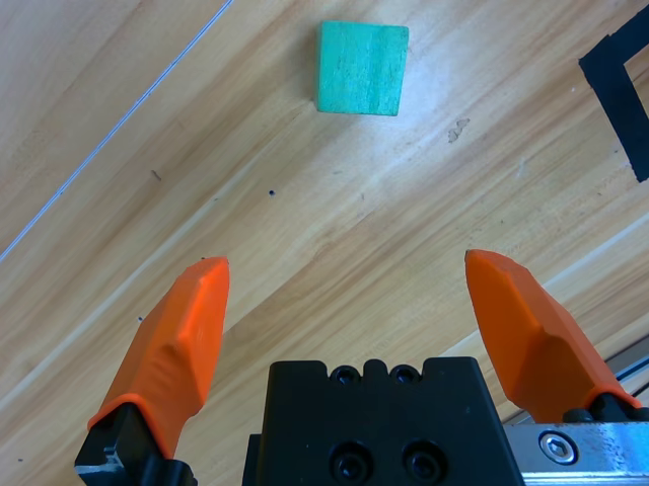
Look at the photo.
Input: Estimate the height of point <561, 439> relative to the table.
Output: 20.3 centimetres
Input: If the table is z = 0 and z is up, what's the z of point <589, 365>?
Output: 18.7 centimetres
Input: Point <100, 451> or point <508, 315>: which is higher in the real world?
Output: Point <100, 451>
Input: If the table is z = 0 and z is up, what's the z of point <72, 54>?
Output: 0.0 centimetres
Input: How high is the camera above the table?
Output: 24.5 centimetres
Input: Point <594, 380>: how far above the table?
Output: 19.0 centimetres
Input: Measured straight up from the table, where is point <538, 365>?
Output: 17.6 centimetres
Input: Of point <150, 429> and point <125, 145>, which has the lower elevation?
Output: Point <125, 145>
